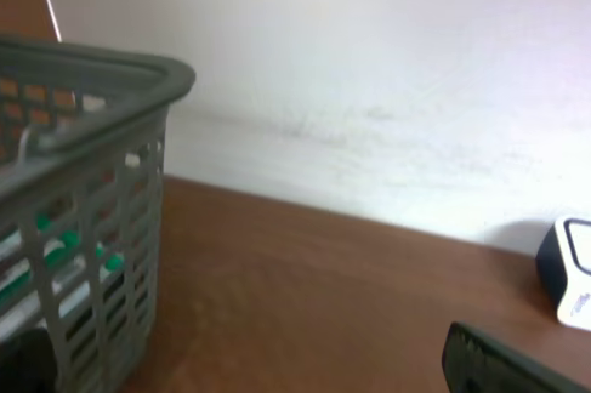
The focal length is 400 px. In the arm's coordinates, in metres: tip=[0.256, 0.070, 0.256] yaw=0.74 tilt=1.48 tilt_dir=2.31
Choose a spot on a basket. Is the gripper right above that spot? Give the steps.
Basket: at (45, 146)
Going straight down, the gripper lands: below the image
Gap right in the image ≈ -0.095 m
Gap up in the image ≈ 0.104 m
Image right, in the arm's axes = (cos(yaw), sin(yaw)) = (cos(0.74), sin(0.74)) = (0.738, 0.674)
Image up, in the arm's axes = (-sin(yaw), cos(yaw)) = (-0.674, 0.738)
Move = gap right · image right + gap up · image up = -0.095 · (0.738, 0.674) + 0.104 · (-0.674, 0.738) = (-0.140, 0.013) m
Target = tip + move = (0.256, 0.070) + (-0.140, 0.013) = (0.116, 0.083) m
Distance to move = √((-0.140)² + 0.013²) = 0.141 m
Lined up (within 0.02 m)? 0.141 ≥ 0.02, so no
